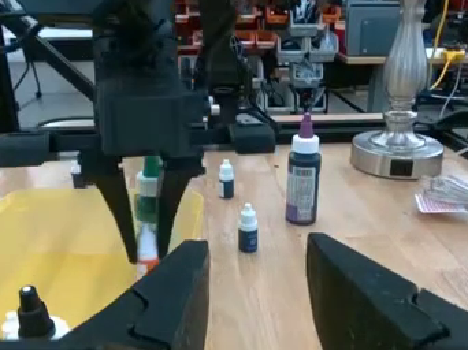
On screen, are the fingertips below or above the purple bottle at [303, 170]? below
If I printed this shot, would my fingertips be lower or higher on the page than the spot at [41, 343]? higher
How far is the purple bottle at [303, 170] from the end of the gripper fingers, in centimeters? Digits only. 36.0
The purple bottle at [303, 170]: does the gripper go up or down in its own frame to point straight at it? down
